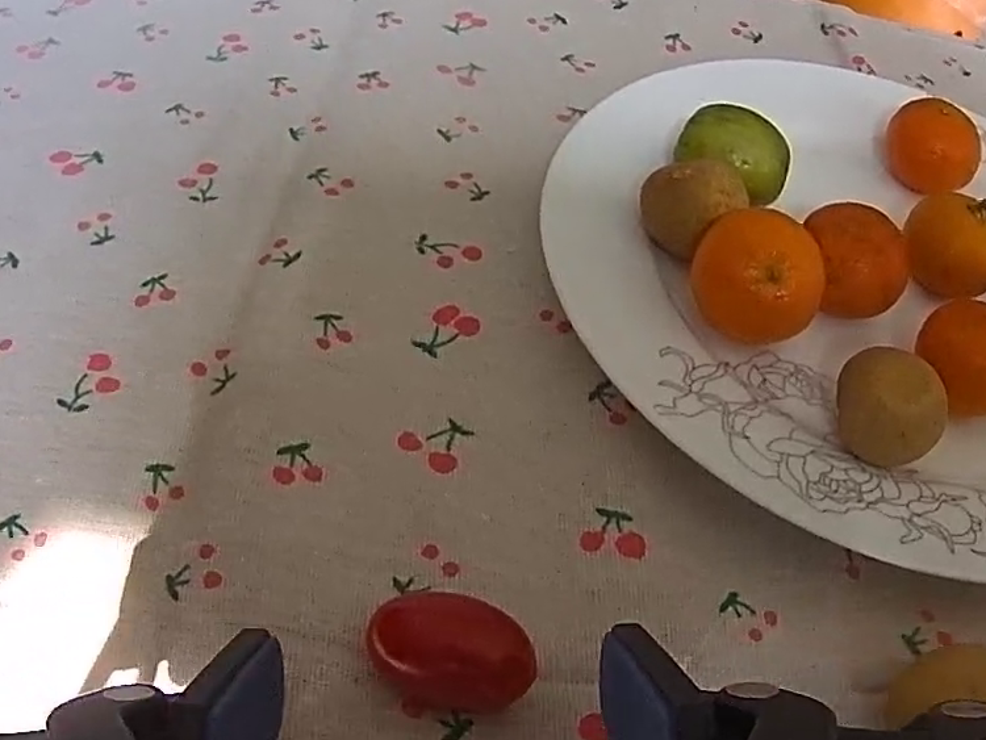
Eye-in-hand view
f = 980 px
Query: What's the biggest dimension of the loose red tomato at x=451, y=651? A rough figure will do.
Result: Around 3 cm long.
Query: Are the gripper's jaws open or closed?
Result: The gripper's jaws are open, with a wide gap between them.
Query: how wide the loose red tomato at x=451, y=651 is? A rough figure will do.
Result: It measures about 2 cm.
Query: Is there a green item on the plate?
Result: Yes, there is a green item on the plate.
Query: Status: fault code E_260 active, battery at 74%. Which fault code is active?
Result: The active fault code is E_260.
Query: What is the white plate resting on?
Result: It is resting on a light-coloured cloth printed with small red cherries and green leaves.
